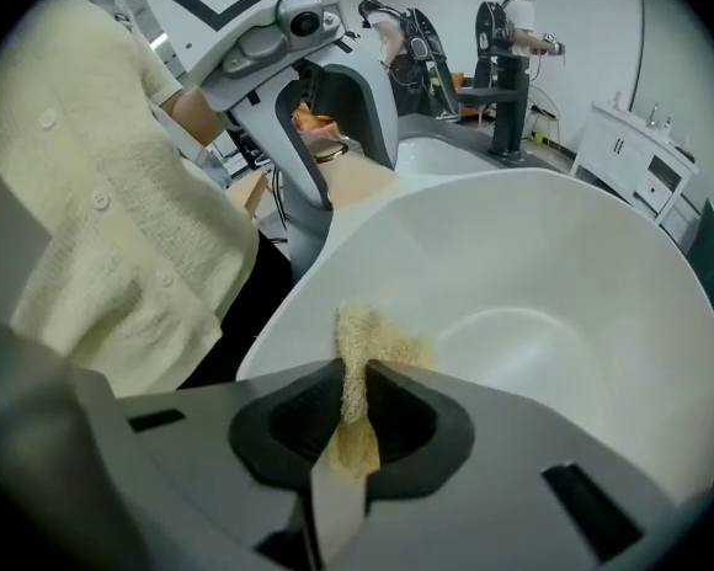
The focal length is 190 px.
What distance separates the yellow sponge seen at 362,334 from the spot at pixel 446,222?
=> 3.5 inches
does the camera sit more than 5 inches from the spot at pixel 516,166
=> Yes
i need the depth for the spot at pixel 446,222
=> 4.3 inches
So which is further, the spot at pixel 426,267 or the spot at pixel 403,208?
=> The spot at pixel 426,267
the spot at pixel 469,252 vs the spot at pixel 422,117, which is further away
=> The spot at pixel 422,117
Is the yellow sponge seen at 362,334 more than 2 inches from where the picture was taken?
=> Yes
Where along the depth axis is the spot at pixel 369,217, counting from the camera?
=> 4.4 inches
How far is the spot at pixel 516,166 located from the spot at pixel 369,217?
=> 12.6 inches
